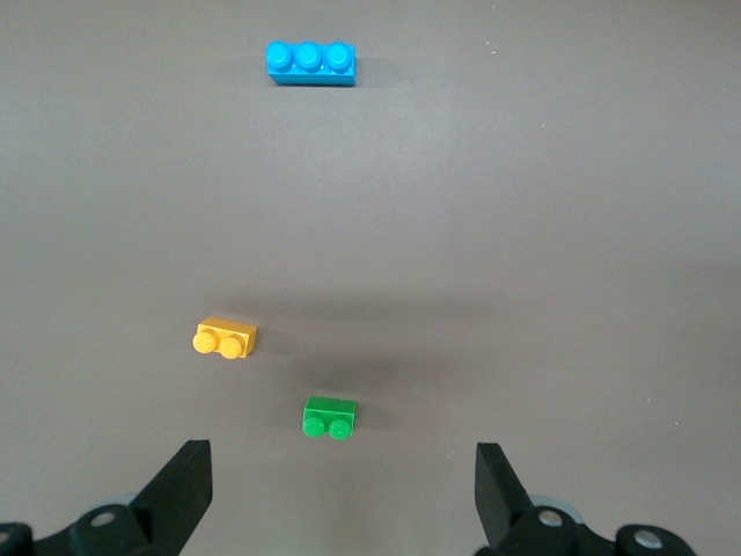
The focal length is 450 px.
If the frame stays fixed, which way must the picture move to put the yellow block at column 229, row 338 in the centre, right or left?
Right.
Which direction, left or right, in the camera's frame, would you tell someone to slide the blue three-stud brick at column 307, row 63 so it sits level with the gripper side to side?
Right.
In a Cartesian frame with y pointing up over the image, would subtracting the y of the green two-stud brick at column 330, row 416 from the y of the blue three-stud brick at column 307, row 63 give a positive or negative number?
Positive.
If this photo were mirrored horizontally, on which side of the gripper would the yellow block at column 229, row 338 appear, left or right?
Right.
